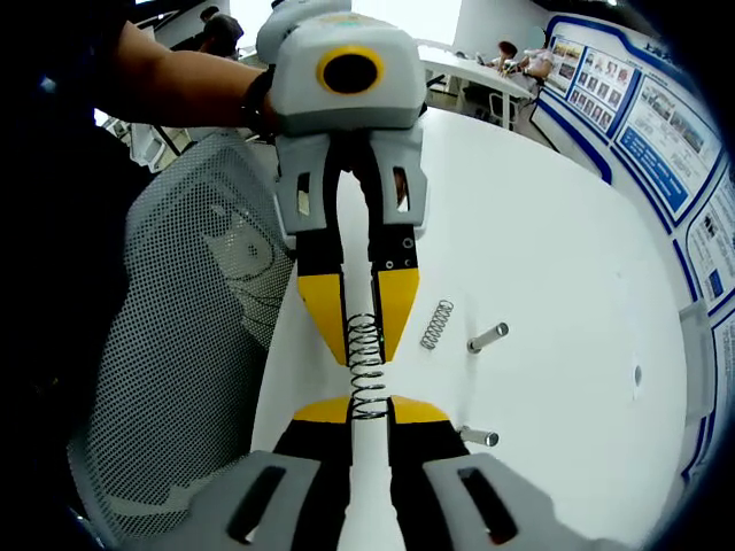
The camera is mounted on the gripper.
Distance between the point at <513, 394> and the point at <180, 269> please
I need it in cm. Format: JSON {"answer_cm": 35.0}
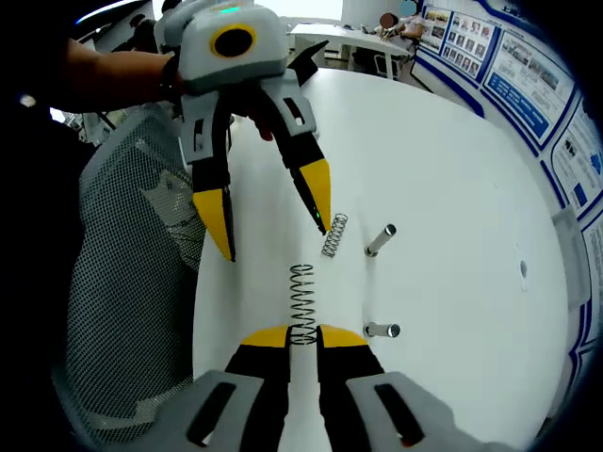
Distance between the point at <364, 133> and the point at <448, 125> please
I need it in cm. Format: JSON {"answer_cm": 33.5}
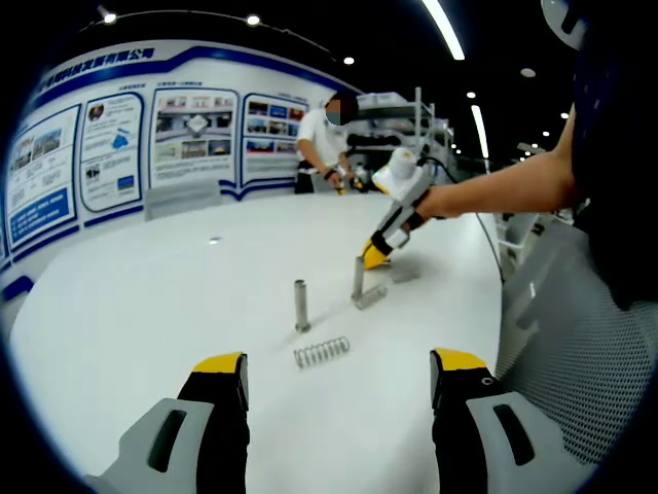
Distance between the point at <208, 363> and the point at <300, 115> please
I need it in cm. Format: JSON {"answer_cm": 302.8}
